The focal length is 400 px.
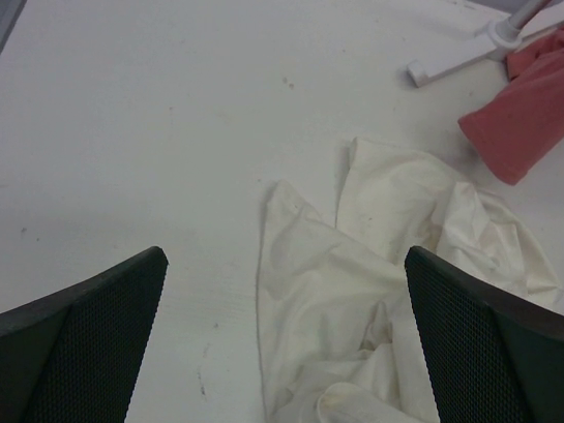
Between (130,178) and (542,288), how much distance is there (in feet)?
1.46

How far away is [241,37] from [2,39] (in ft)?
0.84

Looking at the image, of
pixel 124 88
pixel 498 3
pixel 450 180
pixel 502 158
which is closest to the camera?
pixel 502 158

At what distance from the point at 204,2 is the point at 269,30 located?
0.287ft

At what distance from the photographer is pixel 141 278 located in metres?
0.13

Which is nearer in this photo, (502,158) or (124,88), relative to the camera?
(502,158)

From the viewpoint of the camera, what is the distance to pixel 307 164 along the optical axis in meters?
0.45

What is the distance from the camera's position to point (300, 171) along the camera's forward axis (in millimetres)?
448

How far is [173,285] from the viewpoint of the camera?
379 mm

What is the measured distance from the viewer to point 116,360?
0.11 m

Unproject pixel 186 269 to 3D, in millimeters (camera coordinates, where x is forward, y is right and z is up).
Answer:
(387, -90, -55)

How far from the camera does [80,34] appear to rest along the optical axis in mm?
454

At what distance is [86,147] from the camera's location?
0.41m

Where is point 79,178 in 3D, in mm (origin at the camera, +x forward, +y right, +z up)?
(398, -196, 32)

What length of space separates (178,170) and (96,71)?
0.14 metres

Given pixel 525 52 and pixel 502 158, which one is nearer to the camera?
pixel 502 158

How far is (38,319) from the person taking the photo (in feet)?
0.27

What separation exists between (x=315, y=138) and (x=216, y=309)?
0.22 meters

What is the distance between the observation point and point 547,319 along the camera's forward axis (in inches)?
2.94

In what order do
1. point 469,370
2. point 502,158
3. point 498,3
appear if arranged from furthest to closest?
point 498,3 > point 502,158 > point 469,370

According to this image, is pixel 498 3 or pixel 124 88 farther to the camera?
pixel 498 3

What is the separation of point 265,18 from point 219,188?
0.810 feet

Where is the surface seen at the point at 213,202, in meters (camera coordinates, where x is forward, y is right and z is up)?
(0.415, -0.069, 0.009)
